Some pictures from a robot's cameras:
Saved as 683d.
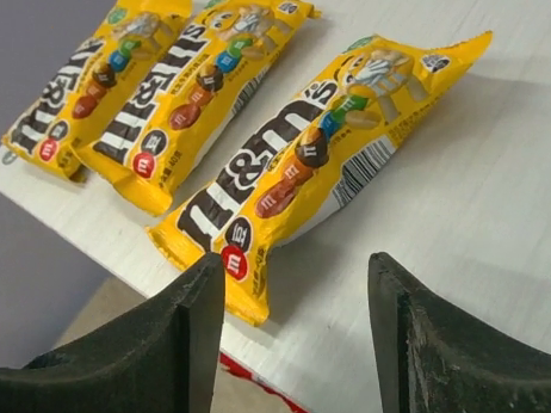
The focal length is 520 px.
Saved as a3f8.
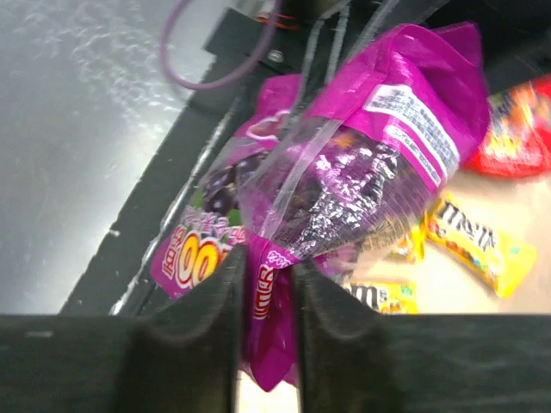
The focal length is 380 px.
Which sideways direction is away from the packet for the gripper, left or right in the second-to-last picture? right
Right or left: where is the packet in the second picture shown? right
